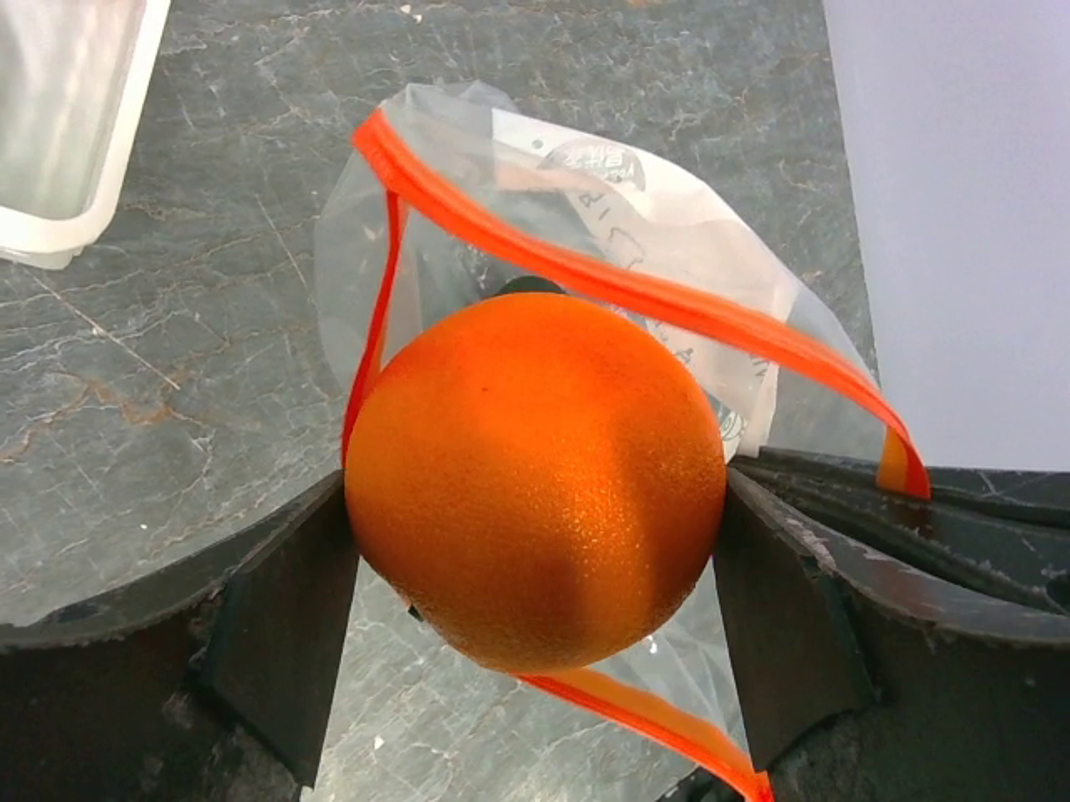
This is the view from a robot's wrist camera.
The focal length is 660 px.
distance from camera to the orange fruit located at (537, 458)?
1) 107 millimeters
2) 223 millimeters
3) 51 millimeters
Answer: 1) 107 millimeters
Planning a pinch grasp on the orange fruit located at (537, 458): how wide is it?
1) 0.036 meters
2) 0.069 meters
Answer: 2) 0.069 meters
